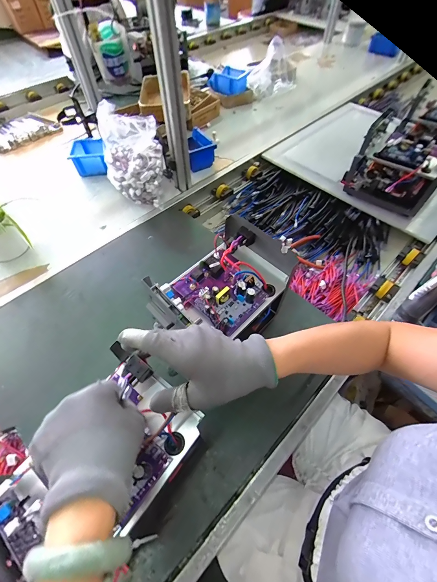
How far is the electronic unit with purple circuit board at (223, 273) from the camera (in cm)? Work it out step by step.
Endpoints: (157, 325), (276, 241)
Physical size: about 24.7 cm
Apparent size = sqrt((276 - 157)^2 + (325 - 241)^2) = 146 px
Focal length: about 270 px
Distance = focal length * physical size / apparent size = 270 * 24.7 / 146 = 45.7 cm
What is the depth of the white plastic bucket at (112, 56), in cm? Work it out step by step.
Endpoints: (104, 20), (119, 85)
Physical size: about 11.8 cm
Apparent size = sqrt((119 - 104)^2 + (85 - 20)^2) = 67 px
Distance = focal length * physical size / apparent size = 270 * 11.8 / 67 = 47.6 cm
